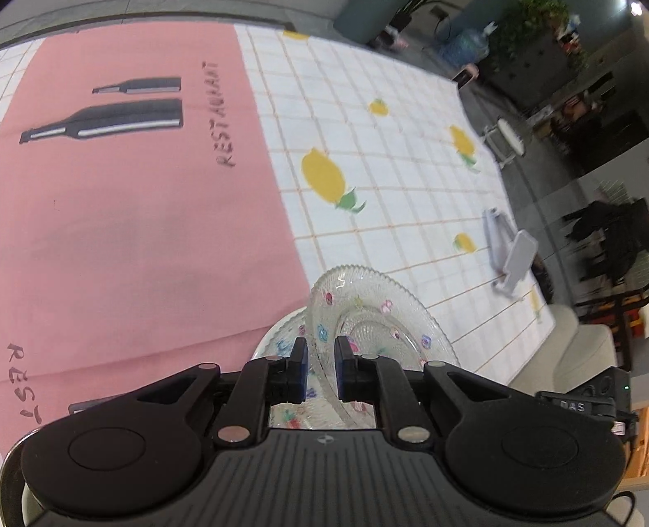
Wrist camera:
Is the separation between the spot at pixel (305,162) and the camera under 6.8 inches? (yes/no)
no
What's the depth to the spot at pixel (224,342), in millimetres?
The depth is 201 millimetres.
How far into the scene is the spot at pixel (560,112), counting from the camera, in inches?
Roughly 114.6 inches from the viewpoint.
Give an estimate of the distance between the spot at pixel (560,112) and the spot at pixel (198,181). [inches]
Looks like 187.7 inches.
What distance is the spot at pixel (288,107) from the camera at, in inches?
About 12.2 inches from the camera.
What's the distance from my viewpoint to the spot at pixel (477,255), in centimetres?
38.6 centimetres or so.
